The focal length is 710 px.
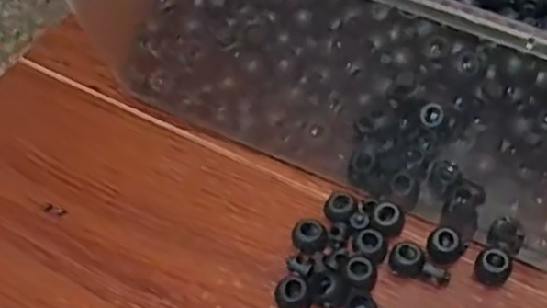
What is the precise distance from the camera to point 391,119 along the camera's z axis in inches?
13.51

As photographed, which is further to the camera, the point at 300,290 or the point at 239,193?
the point at 239,193

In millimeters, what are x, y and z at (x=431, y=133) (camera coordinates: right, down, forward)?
(76, -10, 340)

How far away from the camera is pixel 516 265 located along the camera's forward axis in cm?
31.0

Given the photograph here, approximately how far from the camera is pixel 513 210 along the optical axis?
0.320 m

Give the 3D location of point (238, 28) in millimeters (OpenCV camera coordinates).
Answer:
(-18, -65, 383)

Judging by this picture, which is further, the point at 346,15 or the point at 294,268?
the point at 346,15

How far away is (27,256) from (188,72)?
120 millimetres

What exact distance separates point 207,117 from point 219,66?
28 mm

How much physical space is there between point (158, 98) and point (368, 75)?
0.354 feet

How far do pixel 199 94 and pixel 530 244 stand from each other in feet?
0.583

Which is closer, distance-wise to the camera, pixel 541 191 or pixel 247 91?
pixel 541 191

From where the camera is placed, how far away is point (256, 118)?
357 millimetres

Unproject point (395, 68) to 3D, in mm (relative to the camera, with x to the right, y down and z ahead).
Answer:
(60, -42, 349)

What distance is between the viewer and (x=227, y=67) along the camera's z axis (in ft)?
1.218

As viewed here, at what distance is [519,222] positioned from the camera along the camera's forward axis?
31.6cm

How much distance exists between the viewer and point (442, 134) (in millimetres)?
340

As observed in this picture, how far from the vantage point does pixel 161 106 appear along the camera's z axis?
376mm

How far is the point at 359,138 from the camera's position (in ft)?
1.126

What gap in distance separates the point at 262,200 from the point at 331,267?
5.1cm

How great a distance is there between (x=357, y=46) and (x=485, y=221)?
108 mm
